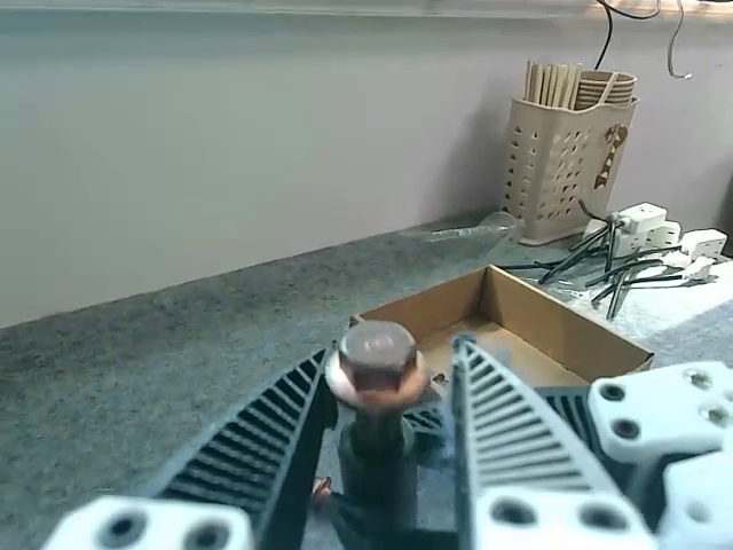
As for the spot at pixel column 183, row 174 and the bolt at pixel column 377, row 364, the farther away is the spot at pixel column 183, row 174.
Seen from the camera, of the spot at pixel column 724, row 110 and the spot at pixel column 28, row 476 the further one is the spot at pixel column 724, row 110.
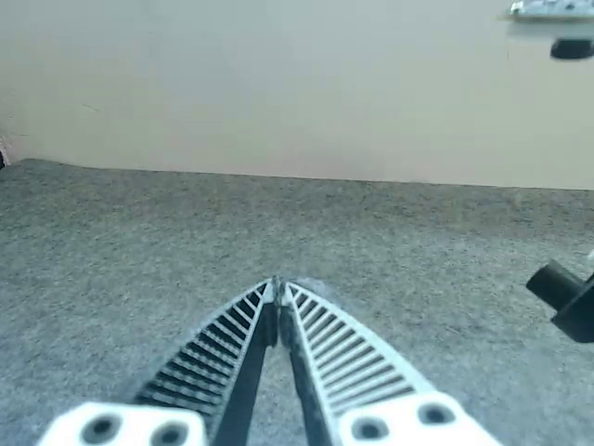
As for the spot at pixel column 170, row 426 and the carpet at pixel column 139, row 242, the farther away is the carpet at pixel column 139, row 242.
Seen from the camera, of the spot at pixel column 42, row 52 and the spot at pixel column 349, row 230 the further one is the spot at pixel column 42, row 52.
